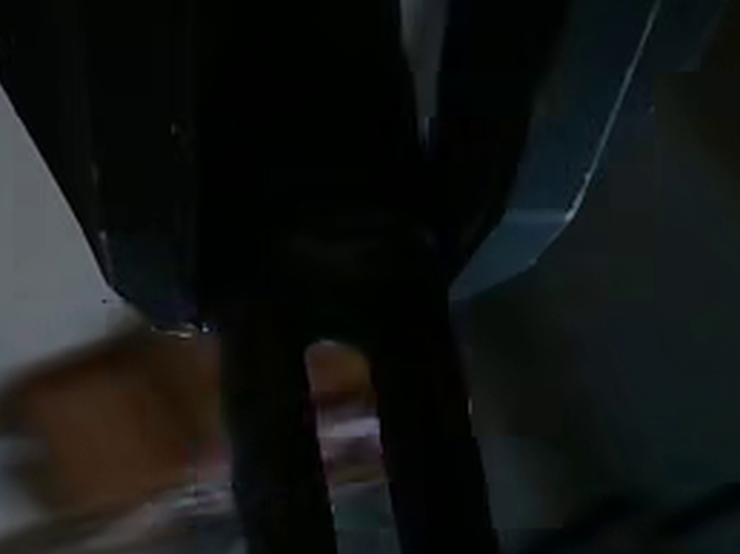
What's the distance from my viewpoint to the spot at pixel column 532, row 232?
around 9.7 centimeters

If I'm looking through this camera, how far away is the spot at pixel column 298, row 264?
around 8.9 centimeters

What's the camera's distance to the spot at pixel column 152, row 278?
around 8.9 centimeters

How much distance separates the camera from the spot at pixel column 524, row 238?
around 9.8 centimeters

